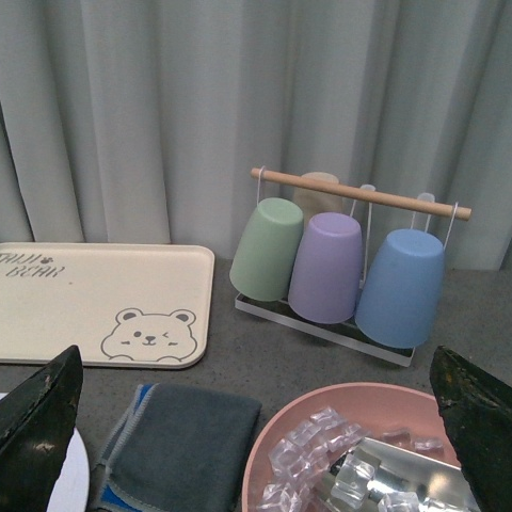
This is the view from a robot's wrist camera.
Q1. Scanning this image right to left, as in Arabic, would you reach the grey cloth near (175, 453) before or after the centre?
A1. After.

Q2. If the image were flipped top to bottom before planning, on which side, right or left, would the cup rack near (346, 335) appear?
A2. Right.

